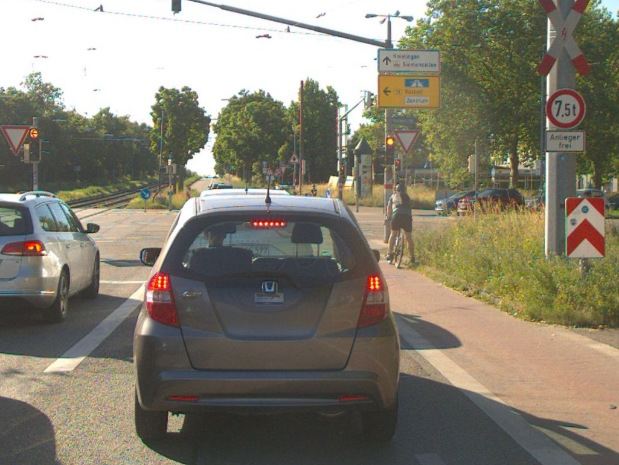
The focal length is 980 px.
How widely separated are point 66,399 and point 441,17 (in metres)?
73.5

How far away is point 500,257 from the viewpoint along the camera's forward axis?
16.1m

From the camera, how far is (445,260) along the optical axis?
1892cm

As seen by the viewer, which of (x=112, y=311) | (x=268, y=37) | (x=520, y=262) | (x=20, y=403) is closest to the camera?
(x=20, y=403)

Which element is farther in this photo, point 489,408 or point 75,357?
point 75,357

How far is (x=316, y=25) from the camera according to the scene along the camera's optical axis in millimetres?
28916

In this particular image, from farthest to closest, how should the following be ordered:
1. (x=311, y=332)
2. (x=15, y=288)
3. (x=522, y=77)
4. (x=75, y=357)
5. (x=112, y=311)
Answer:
(x=522, y=77) > (x=112, y=311) > (x=15, y=288) > (x=75, y=357) > (x=311, y=332)

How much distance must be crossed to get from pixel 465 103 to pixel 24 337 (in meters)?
68.0

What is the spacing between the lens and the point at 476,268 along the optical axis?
51.4ft

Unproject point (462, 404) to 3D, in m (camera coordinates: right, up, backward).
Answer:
(1.14, -1.22, -7.40)

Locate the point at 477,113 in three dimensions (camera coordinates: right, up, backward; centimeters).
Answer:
(1298, 879, -7558)

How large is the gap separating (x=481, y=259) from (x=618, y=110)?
63801mm

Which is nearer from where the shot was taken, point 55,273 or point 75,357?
point 75,357

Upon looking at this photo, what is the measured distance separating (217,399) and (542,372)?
4.04 metres

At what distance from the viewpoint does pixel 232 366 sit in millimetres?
5745

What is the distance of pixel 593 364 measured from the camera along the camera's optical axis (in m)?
9.36

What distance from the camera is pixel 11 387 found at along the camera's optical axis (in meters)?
7.72

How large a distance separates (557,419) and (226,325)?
8.53ft

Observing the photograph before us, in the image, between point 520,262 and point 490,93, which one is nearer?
point 520,262

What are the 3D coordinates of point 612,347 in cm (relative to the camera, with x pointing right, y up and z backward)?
(315, -114, -1032)

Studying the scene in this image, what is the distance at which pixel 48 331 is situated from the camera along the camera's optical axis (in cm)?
1100

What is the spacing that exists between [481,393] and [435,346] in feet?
8.21

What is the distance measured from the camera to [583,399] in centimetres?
768
